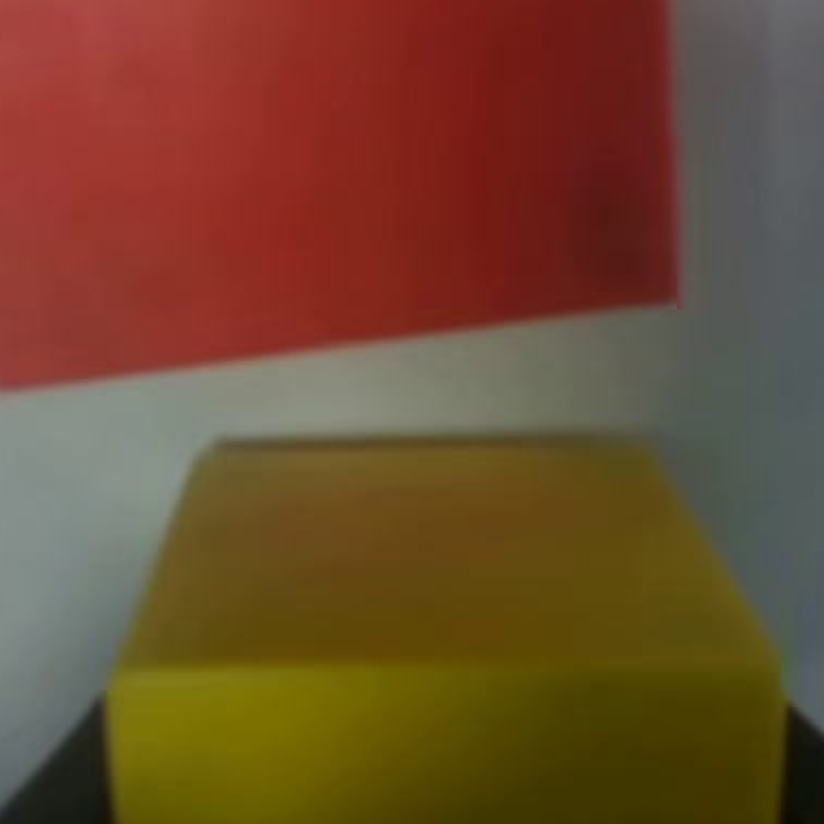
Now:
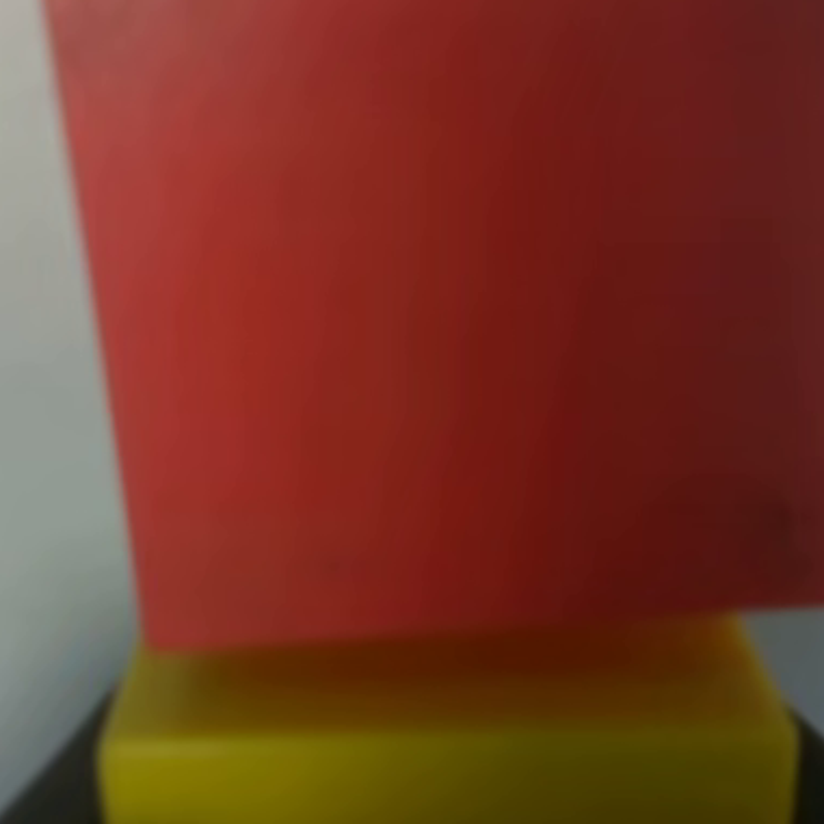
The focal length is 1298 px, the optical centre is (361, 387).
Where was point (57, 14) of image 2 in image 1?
out of view
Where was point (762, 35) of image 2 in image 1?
out of view
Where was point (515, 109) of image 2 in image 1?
out of view
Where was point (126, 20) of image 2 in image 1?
out of view
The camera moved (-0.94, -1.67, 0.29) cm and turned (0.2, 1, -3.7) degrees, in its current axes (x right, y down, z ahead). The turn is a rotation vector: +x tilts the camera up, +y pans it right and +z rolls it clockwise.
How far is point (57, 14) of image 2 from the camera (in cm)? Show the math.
Same point in image 1: out of view, so can't triangulate
Estimated depth ≈ 6.9 cm
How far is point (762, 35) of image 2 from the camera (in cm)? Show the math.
Same point in image 1: out of view, so can't triangulate
Estimated depth ≈ 7.0 cm
